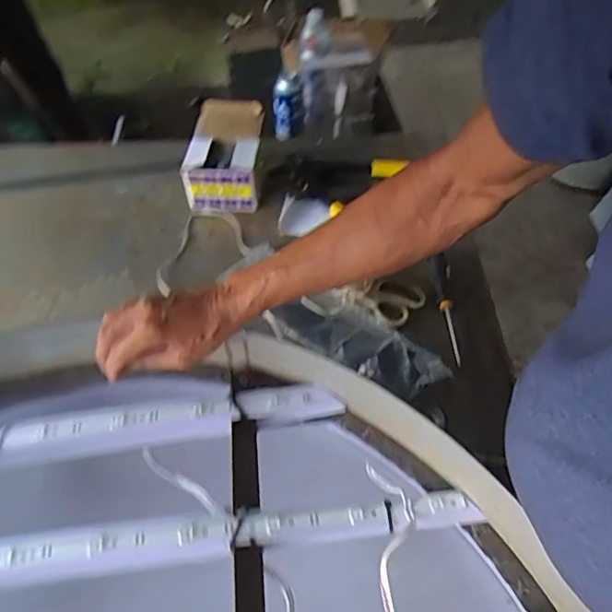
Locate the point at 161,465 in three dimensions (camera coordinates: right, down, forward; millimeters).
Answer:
(-152, 169, 566)

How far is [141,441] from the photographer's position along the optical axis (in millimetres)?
558

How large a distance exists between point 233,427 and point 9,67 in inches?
63.05

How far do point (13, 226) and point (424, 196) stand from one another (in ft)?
2.357

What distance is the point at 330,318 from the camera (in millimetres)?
743

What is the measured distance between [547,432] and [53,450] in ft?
1.477

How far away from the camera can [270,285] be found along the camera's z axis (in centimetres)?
51.3

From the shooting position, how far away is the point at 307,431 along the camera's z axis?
56.6 cm

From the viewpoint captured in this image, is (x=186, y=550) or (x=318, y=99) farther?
(x=318, y=99)

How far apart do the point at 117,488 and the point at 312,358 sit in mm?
315

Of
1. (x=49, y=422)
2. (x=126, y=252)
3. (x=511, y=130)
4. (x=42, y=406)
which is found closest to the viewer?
(x=511, y=130)

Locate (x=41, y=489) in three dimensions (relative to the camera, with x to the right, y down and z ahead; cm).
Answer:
(-30.9, 21.5, 62.9)

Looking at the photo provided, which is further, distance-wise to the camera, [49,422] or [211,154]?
[211,154]

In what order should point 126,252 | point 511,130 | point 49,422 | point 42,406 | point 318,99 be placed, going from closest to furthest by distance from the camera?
point 511,130 → point 49,422 → point 42,406 → point 126,252 → point 318,99

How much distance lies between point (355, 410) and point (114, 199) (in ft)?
2.016

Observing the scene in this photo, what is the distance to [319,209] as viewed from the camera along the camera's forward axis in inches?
34.77

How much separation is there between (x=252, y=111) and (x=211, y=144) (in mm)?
117

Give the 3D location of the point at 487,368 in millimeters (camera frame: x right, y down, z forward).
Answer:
(230, 79, 681)

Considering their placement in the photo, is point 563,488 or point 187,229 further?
point 187,229

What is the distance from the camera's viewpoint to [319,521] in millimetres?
492

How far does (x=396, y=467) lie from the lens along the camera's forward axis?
21.32 inches

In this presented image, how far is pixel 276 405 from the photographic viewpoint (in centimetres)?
55.9

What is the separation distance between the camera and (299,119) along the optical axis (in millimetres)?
1234
